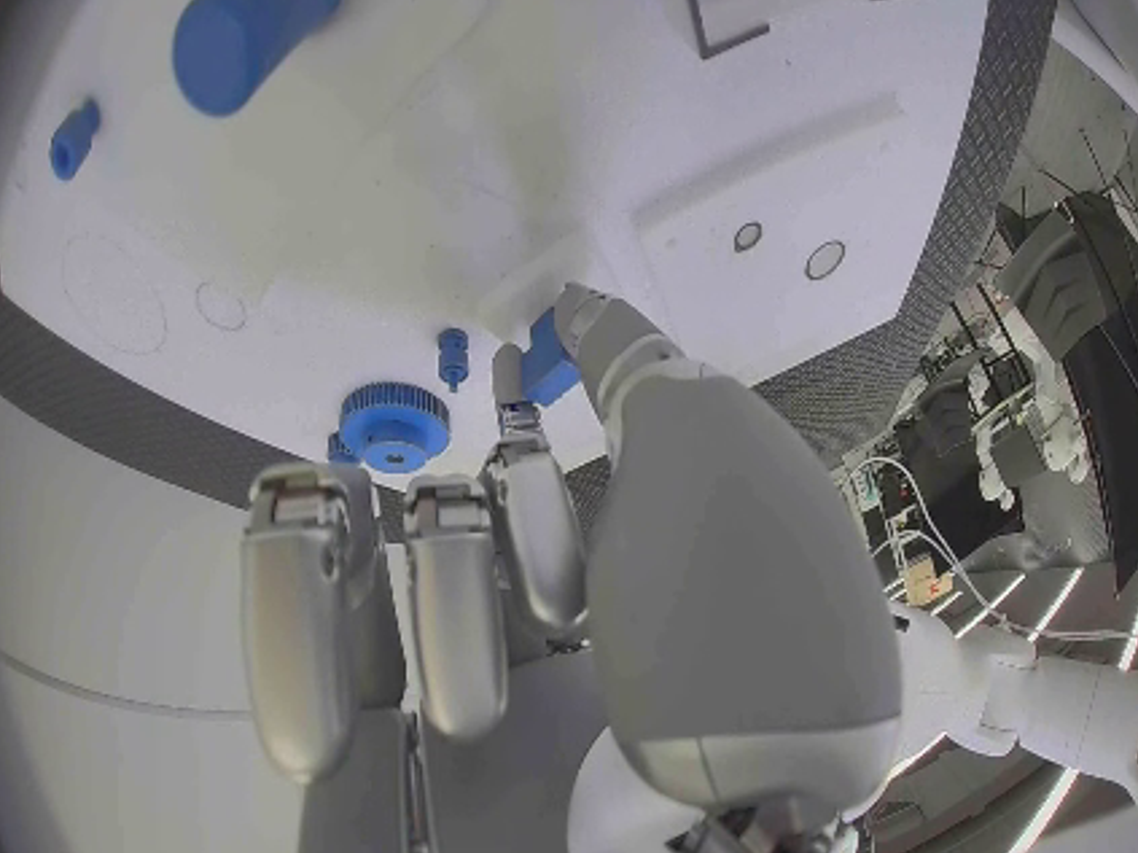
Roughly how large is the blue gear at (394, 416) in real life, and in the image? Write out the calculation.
True size ≈ 4.3 cm
Opposite edges: (394, 383), (394, 472)
Size in pixels = 472 - 383 = 89 px
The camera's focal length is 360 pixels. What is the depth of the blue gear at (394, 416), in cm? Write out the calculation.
Distance from the camera = focal length * true size / size in pixels = 360 * 4.3 / 89 = 17.4 cm
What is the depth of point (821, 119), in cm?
10.0
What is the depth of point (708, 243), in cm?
13.4
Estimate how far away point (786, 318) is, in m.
0.187
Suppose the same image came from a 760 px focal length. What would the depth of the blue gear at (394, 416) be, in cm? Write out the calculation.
Distance from the camera = focal length * true size / size in pixels = 760 * 4.3 / 89 = 36.7 cm
